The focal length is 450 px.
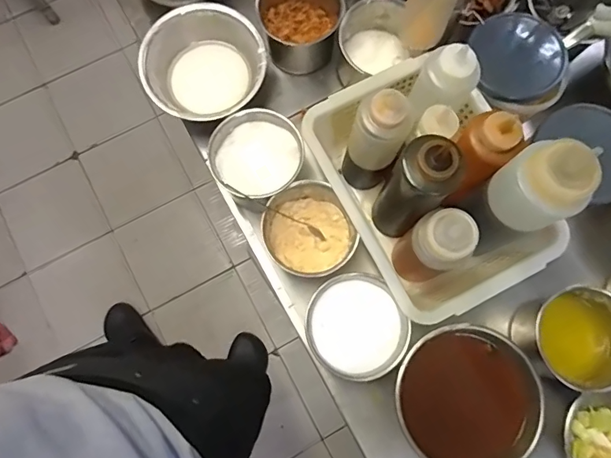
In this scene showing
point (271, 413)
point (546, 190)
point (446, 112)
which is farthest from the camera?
point (271, 413)

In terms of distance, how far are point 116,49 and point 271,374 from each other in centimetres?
128.6

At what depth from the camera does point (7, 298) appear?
146.3 centimetres

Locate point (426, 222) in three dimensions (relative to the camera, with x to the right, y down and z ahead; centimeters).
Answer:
(13.5, -0.7, 49.3)

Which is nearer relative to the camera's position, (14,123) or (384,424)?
(384,424)

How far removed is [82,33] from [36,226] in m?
0.743

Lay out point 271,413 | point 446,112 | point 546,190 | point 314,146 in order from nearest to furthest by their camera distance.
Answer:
1. point 546,190
2. point 446,112
3. point 314,146
4. point 271,413

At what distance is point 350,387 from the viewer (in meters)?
0.598

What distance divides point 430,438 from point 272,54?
581mm

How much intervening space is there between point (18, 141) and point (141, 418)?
1518mm

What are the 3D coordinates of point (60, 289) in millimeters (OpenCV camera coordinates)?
(-822, 204, 1500)

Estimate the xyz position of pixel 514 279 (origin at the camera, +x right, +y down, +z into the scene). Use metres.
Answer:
(0.252, 0.061, 0.535)

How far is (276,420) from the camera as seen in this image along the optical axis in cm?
136.6

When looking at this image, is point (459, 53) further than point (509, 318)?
No

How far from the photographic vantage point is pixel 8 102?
1.632 metres

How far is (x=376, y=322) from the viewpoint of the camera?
22.01 inches

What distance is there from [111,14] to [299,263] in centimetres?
152.1

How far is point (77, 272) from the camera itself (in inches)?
59.28

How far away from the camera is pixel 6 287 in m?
1.470

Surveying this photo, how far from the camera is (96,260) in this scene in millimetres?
1520

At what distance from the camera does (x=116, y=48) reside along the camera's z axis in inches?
64.77

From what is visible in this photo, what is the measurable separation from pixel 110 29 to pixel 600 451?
73.04 inches

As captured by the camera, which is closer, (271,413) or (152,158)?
(271,413)
